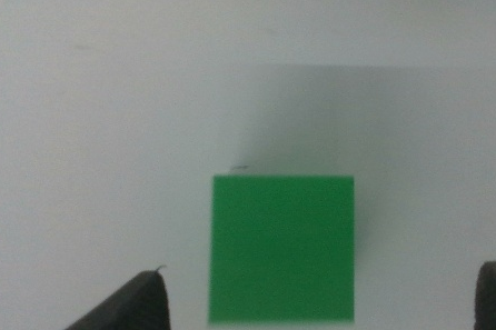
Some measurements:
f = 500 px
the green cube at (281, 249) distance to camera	171 millimeters
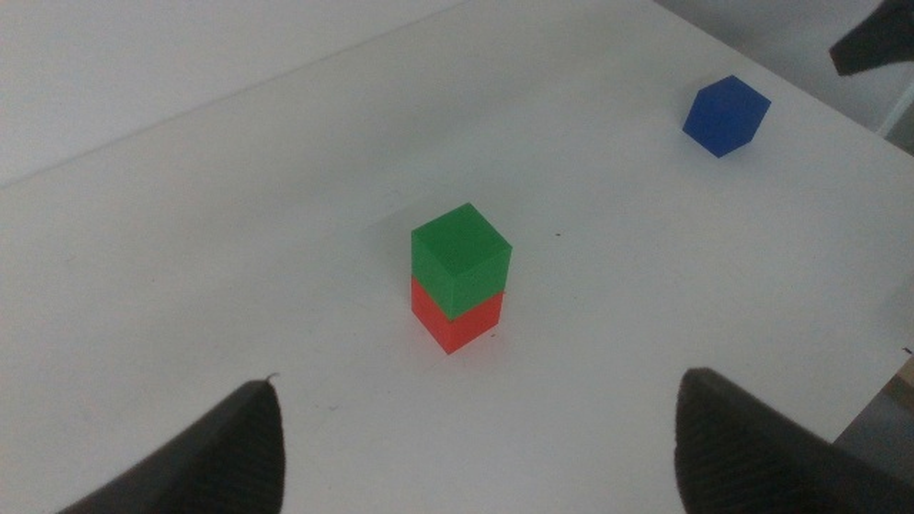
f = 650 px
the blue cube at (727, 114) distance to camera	610 millimeters
